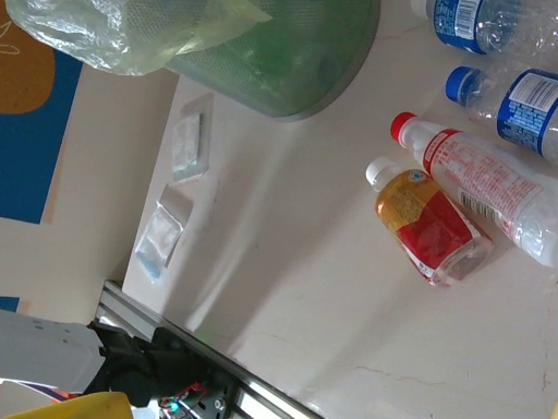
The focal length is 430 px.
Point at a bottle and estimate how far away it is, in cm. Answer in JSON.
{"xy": [550, 218], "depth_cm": 28.1}
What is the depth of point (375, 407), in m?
0.41
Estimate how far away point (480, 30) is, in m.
0.35
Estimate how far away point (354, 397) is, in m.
0.42
